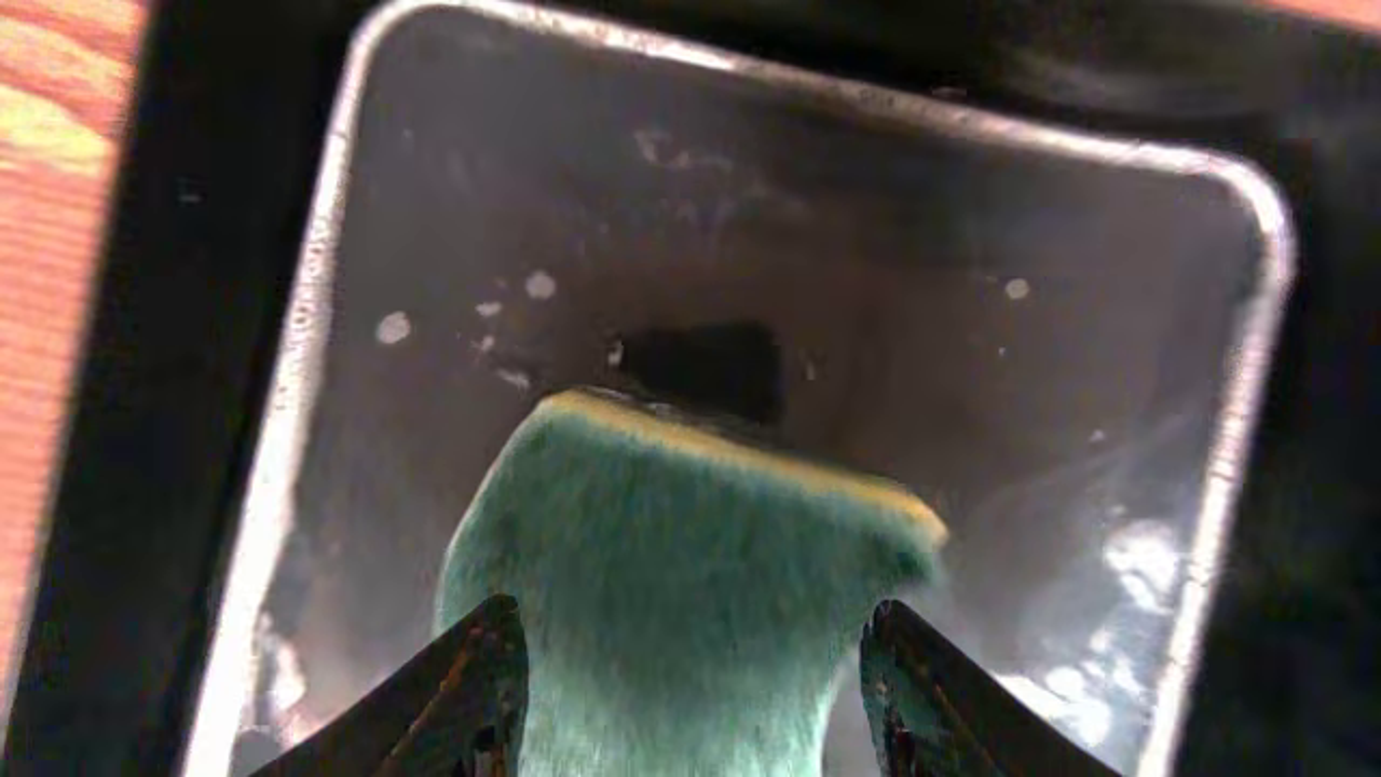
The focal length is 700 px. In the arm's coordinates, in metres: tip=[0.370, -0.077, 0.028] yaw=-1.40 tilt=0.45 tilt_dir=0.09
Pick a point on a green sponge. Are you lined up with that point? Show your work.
Green sponge: pixel (698, 557)
Spot straight below the gripper: (685, 603)
Error right in the image: about 0.002 m
Error up in the image: about 0.008 m
Image right, in the arm's axes = (cos(yaw), sin(yaw)) = (cos(-1.40), sin(-1.40)) = (0.170, -0.985)
Image up, in the arm's axes = (-sin(yaw), cos(yaw)) = (0.985, 0.170)
Move = error right * image right + error up * image up = 0.002 * (0.170, -0.985) + 0.008 * (0.985, 0.170) = (0.008, -0.001) m
Target = tip + move = (0.370, -0.077) + (0.008, -0.001) = (0.378, -0.078) m
Distance to move = sqrt(0.008^2 + (-0.001)^2) = 0.008 m
Lined up (within 0.02 m)? 0.008 < 0.02, so yes
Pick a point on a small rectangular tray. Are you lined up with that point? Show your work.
Small rectangular tray: pixel (1008, 277)
Spot straight below the gripper: (685, 603)
Error right in the image: about 0.059 m
Error up in the image: about 0.055 m
Image right, in the arm's axes = (cos(yaw), sin(yaw)) = (cos(-1.40), sin(-1.40)) = (0.170, -0.985)
Image up, in the arm's axes = (-sin(yaw), cos(yaw)) = (0.985, 0.170)
Move = error right * image right + error up * image up = 0.059 * (0.170, -0.985) + 0.055 * (0.985, 0.170) = (0.064, -0.049) m
Target = tip + move = (0.370, -0.077) + (0.064, -0.049) = (0.434, -0.126) m
Distance to move = sqrt(0.064^2 + (-0.049)^2) = 0.081 m
Lined up (within 0.02 m)? 0.081 >= 0.02, so no
